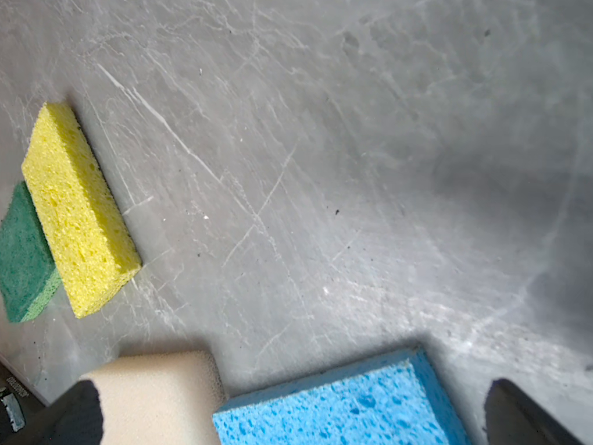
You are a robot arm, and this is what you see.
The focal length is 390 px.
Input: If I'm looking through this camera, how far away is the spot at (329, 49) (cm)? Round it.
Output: Somewhere near 15 cm.
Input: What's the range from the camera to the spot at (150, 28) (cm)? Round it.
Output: Depth: 21 cm.
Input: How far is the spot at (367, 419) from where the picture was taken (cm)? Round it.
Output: Roughly 16 cm from the viewpoint.
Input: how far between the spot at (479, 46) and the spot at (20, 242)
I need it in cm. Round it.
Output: Estimated: 35 cm.
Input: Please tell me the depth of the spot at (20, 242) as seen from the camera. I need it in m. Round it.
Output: Approximately 0.31 m.
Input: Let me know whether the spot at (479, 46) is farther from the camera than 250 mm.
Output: No
